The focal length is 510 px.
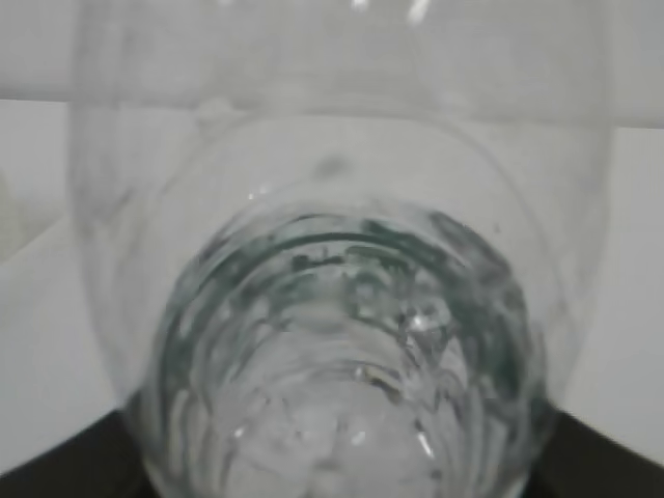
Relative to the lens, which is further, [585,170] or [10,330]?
[585,170]

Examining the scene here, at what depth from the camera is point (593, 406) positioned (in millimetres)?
244

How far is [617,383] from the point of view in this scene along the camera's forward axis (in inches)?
9.96

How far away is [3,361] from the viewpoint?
0.297 m

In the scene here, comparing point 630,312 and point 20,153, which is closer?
point 630,312

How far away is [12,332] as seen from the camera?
31.6 centimetres

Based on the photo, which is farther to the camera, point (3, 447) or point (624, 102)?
point (624, 102)

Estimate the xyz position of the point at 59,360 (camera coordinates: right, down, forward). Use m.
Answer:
(-0.158, 0.075, 0.296)

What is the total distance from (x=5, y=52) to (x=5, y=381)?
1.324ft

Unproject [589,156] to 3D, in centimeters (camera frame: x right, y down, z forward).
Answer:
(21.3, -6.1, 42.8)

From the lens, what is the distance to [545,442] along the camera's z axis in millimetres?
72

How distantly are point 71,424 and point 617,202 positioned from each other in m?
0.380

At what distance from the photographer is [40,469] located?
0.211ft

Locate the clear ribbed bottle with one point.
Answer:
[342,311]

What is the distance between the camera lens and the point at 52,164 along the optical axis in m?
0.480

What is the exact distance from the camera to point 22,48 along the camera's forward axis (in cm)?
53.5

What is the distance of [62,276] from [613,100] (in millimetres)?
478

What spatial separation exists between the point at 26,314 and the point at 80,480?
1.036ft
